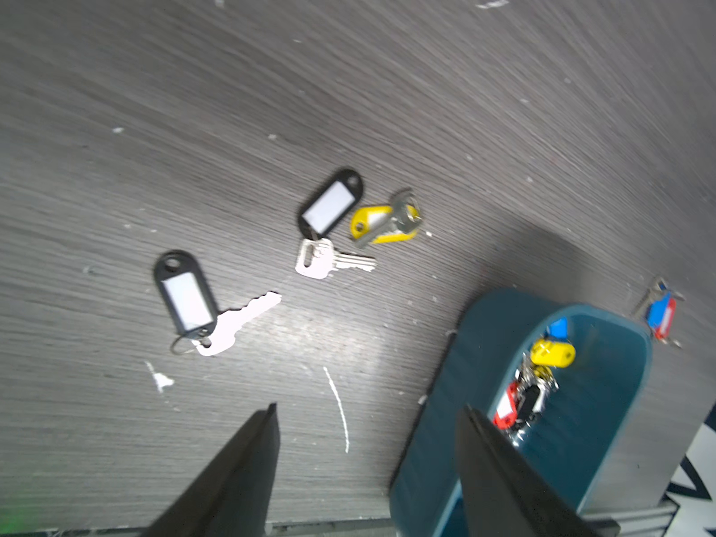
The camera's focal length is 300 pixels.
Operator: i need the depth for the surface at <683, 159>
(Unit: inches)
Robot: I'd estimate 11.6 inches.
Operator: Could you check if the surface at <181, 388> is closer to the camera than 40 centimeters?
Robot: Yes.
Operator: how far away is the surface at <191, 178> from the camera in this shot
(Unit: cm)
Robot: Approximately 15.4 centimeters.
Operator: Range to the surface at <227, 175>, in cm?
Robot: Looks like 15.9 centimeters.
